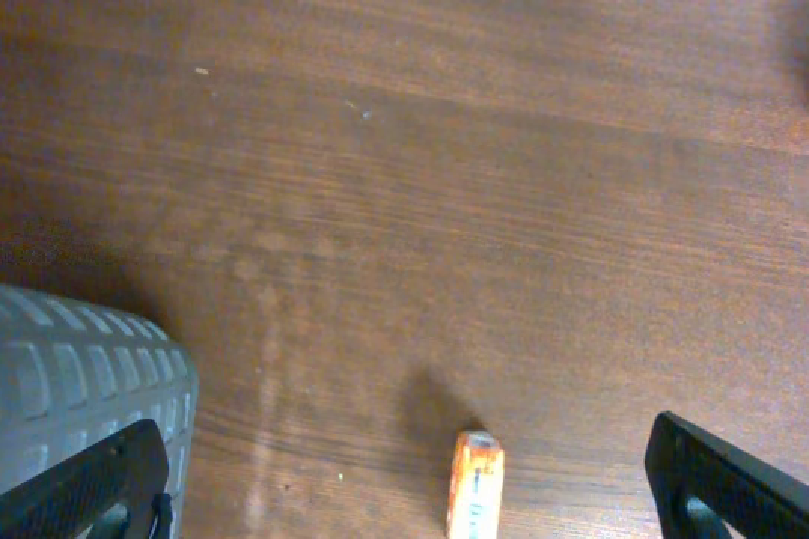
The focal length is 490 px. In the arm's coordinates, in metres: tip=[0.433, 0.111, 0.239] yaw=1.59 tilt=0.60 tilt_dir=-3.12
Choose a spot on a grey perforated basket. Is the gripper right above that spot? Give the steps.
Grey perforated basket: at (54, 368)
Spot straight below the gripper: (408, 370)
Gap right in the image: about -0.121 m
Gap up in the image: about 0.010 m
Image right, in the arm's axes = (cos(yaw), sin(yaw)) = (cos(1.59), sin(1.59)) = (-0.019, 1.000)
Image up, in the arm's axes = (-sin(yaw), cos(yaw)) = (-1.000, -0.019)
Move = gap right * image right + gap up * image up = -0.121 * (-0.019, 1.000) + 0.010 * (-1.000, -0.019) = (-0.008, -0.121) m
Target = tip + move = (0.433, 0.111) + (-0.008, -0.121) = (0.425, -0.010) m
Length of the move = sqrt((-0.008)^2 + (-0.121)^2) = 0.121 m
Lined up (within 0.02 m)? 0.121 >= 0.02, so no
